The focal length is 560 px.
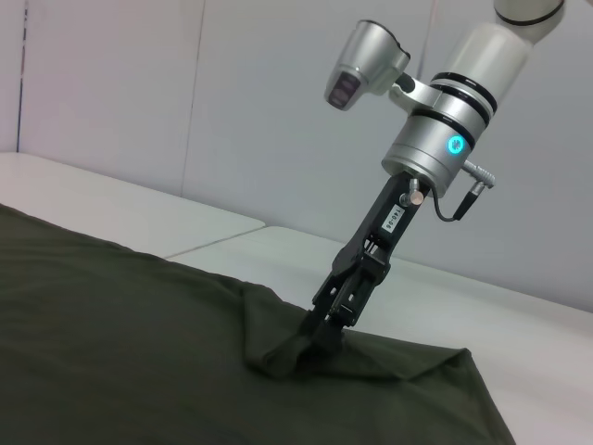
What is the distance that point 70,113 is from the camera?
3.287ft

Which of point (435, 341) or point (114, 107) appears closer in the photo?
point (435, 341)

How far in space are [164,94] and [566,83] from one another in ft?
1.927

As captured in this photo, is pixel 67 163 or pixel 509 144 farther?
pixel 67 163

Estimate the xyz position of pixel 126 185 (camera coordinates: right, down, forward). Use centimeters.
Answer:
(-27.3, -6.6, 94.5)

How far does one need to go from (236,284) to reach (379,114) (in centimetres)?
34.8

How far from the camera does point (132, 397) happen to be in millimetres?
375

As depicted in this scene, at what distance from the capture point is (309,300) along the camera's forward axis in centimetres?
60.2

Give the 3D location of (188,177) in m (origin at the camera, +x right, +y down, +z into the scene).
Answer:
(-0.168, -0.079, 0.932)

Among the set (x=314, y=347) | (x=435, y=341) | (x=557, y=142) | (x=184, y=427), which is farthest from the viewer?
(x=557, y=142)

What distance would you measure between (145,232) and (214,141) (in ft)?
0.758

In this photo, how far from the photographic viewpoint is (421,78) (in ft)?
2.473

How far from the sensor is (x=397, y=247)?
0.815 m

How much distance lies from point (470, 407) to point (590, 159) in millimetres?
425

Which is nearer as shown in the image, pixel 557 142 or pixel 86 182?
pixel 557 142

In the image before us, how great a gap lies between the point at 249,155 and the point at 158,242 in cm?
24.3

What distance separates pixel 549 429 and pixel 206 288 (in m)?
0.322

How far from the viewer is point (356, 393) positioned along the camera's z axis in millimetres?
421

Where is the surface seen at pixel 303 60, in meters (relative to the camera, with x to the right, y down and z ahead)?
(0.019, -0.238, 0.817)

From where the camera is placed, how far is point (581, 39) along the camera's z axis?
2.245 ft

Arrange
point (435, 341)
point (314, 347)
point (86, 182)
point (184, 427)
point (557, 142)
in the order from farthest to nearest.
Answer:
1. point (86, 182)
2. point (557, 142)
3. point (435, 341)
4. point (314, 347)
5. point (184, 427)

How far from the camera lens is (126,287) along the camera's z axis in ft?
1.793

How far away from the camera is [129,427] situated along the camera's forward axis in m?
0.344
